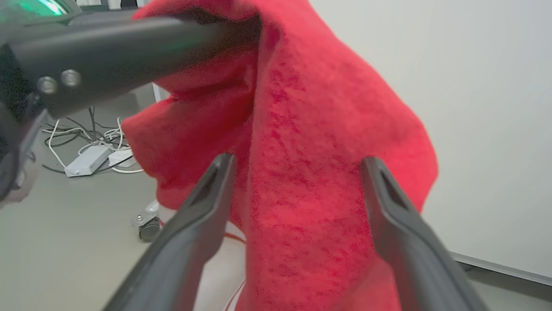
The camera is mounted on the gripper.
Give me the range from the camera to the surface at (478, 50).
47.2 cm
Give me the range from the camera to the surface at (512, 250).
58.3 cm
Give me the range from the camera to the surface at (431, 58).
51.0 cm
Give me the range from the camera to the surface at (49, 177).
116.5 cm
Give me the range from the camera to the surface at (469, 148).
54.2 cm
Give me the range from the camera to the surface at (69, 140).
140.6 cm
